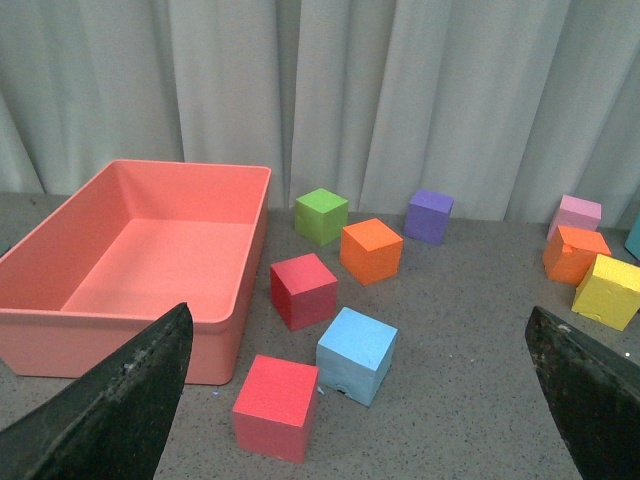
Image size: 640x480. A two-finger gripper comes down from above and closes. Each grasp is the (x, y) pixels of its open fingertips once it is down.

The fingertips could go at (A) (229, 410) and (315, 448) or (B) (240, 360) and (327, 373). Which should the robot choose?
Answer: A

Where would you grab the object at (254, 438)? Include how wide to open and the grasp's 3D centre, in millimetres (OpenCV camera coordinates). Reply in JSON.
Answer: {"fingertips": [[226, 413], [320, 433]], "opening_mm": 83, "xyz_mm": [-40, 152, 342]}

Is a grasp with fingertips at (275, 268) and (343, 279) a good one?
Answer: No

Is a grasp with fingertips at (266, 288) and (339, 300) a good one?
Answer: Yes

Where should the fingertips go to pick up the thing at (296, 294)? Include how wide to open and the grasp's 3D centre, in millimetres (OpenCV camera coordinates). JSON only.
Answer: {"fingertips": [[266, 288], [339, 299]], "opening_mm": 90, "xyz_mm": [-20, 58, 487]}

